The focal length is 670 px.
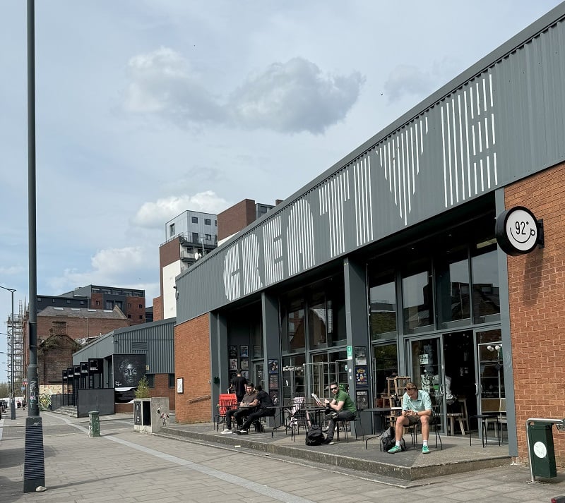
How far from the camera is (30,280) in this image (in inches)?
454

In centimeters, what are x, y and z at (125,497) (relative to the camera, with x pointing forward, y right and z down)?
(1008, -235, 368)

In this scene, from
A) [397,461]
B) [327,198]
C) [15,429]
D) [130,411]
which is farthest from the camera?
[130,411]

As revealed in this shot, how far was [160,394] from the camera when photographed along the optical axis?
49.9 metres

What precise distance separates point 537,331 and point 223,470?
19.9ft

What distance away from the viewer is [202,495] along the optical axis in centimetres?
979

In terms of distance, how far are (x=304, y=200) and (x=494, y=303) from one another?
6756 millimetres

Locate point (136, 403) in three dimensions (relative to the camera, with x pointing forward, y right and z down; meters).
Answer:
(27.00, -5.84, 6.11)

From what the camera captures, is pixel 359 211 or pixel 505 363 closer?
pixel 505 363

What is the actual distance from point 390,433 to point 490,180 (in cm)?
465

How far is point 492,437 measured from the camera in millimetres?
12555

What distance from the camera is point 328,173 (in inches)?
656

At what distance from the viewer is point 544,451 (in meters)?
8.67

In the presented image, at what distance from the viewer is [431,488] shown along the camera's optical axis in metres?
9.06

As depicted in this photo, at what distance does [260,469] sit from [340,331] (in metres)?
6.92

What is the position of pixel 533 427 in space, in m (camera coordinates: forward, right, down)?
(8.81, 3.28, 2.30)

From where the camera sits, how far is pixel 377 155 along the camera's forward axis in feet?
48.1

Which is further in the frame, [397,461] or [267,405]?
[267,405]

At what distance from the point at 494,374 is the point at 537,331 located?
9.02ft

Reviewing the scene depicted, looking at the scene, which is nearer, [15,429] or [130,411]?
[15,429]

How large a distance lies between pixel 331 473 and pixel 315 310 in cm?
909

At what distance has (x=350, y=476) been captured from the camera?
10594mm

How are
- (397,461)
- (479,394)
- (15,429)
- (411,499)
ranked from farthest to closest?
(15,429)
(479,394)
(397,461)
(411,499)
